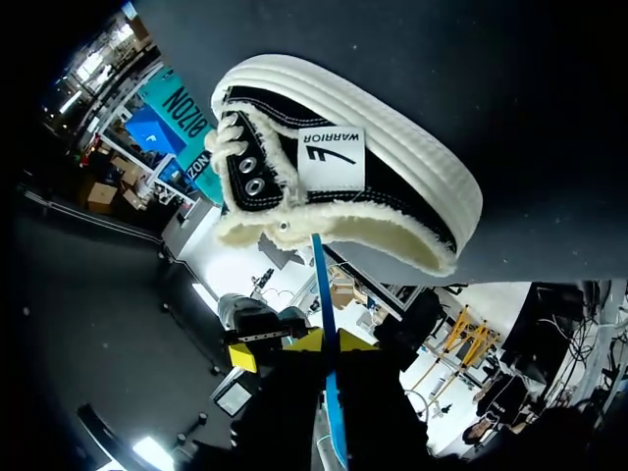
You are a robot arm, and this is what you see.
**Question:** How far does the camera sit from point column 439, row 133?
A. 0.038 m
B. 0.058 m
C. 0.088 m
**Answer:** C

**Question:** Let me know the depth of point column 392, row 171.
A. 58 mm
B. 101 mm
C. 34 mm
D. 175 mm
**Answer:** B

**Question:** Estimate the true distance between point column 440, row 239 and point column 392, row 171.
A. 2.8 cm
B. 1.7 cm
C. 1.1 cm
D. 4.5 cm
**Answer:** D

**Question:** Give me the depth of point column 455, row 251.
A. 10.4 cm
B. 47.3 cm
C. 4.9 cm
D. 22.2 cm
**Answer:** A

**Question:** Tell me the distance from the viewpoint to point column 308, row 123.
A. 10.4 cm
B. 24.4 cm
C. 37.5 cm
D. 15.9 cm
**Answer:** A

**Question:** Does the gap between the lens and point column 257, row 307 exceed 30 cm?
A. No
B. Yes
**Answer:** B

